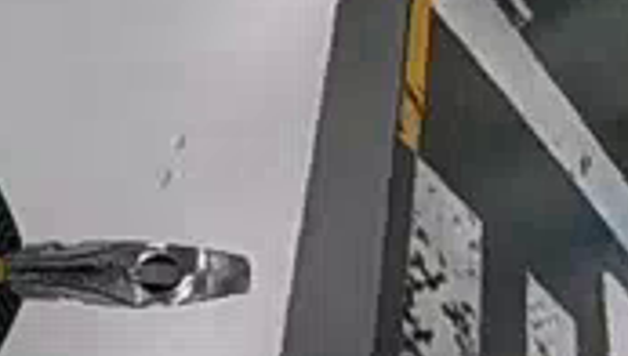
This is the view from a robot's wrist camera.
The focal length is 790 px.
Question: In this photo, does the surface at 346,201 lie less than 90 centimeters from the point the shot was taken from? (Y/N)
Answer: N

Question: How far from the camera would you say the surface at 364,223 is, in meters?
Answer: 2.183

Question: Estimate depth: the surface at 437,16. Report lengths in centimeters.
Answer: 310.8

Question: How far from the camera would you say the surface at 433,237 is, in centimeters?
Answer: 246.7

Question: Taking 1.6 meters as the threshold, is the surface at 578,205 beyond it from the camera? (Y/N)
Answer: Y

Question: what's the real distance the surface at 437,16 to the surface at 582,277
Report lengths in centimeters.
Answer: 126.0

